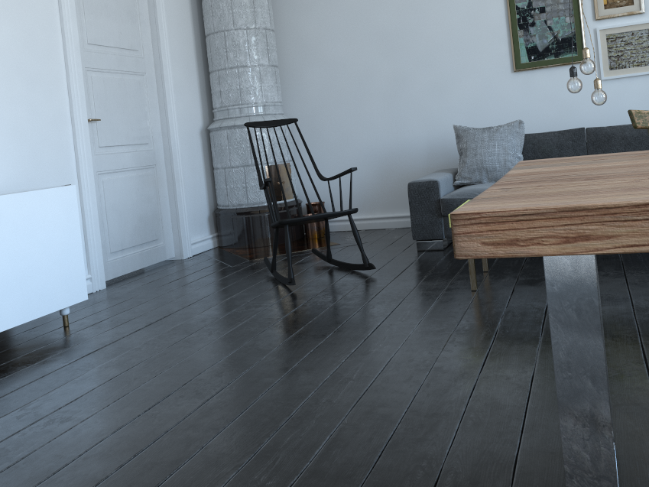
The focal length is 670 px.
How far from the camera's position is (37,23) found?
4056 millimetres

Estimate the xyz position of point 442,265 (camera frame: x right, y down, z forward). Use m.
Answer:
(0.71, 0.13, 4.10)

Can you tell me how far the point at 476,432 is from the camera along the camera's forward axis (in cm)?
191

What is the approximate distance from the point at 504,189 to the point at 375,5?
4831mm

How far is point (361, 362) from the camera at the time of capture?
257cm

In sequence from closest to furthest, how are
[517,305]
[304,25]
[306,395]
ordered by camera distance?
[306,395] → [517,305] → [304,25]

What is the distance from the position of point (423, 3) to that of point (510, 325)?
3.52 meters

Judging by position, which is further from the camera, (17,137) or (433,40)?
(433,40)

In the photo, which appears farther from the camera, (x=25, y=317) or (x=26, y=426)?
(x=25, y=317)

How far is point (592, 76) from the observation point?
16.6ft

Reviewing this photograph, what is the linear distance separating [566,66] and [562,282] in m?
4.53

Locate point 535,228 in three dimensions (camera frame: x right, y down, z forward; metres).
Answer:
(0.27, -0.02, 0.86)

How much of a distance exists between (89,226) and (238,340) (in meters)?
1.91

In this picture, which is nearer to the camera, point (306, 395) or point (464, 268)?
point (306, 395)

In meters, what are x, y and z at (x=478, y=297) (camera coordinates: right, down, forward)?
(0.74, 0.26, 3.28)

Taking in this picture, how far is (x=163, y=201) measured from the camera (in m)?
5.34

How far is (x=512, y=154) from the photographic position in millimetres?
4759

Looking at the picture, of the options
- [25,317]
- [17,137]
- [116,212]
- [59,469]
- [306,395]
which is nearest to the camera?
[59,469]

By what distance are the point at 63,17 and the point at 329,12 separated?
236 centimetres

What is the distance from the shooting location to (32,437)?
7.35 ft

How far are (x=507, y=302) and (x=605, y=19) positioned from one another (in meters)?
3.00

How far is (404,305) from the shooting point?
3295 mm

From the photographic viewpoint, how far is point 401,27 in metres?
5.53
